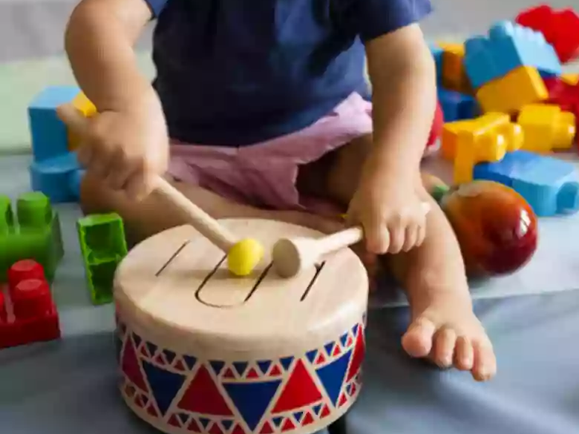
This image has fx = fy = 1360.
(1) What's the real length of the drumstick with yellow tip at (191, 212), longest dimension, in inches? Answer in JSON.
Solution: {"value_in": 6.8}
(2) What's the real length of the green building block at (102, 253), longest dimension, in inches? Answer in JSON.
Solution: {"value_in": 2.7}
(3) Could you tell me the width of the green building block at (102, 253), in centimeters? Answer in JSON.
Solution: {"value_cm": 3.5}
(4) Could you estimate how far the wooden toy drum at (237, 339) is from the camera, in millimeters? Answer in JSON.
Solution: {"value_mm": 857}
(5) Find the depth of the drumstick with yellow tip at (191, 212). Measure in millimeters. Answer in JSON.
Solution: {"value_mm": 925}
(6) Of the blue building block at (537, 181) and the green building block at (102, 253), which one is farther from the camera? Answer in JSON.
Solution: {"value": "blue building block"}
